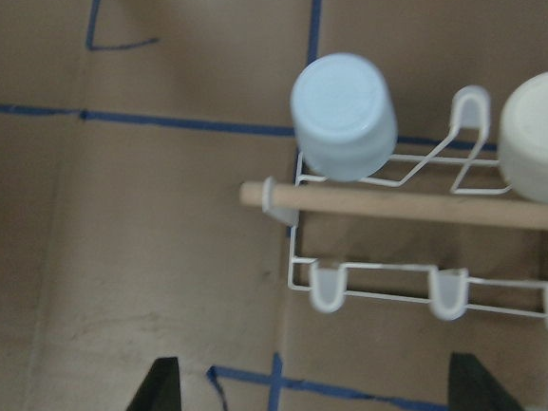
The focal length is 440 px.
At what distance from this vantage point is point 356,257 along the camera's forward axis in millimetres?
407

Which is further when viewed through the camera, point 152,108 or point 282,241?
point 152,108

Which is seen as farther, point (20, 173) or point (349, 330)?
point (20, 173)

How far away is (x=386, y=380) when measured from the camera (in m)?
0.39

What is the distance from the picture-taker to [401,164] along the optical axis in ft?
1.34

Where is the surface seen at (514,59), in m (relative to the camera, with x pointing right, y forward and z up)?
(0.222, 0.404, 0.135)

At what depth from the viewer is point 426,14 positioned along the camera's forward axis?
16.61 inches

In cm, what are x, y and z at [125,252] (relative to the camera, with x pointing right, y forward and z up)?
(-14.9, 44.7, -4.8)

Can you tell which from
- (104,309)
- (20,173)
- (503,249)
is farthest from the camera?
(20,173)

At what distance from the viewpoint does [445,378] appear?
1.285 feet

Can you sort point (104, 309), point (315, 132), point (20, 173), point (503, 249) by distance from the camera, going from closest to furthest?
point (315, 132) → point (503, 249) → point (104, 309) → point (20, 173)

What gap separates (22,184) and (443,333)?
1.469ft

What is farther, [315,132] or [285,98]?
[285,98]

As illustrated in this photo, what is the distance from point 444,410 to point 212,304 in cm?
22.8

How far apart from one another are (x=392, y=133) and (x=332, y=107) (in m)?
0.05

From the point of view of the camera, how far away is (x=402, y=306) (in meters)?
0.40

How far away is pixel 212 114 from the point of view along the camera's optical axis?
44.7 cm

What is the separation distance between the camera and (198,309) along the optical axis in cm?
42.9

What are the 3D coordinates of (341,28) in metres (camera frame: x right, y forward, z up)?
(0.066, 0.434, 0.174)

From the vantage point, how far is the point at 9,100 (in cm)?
48.8

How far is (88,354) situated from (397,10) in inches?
17.92

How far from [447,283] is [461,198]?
4.9 cm

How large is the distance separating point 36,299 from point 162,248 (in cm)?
14.6
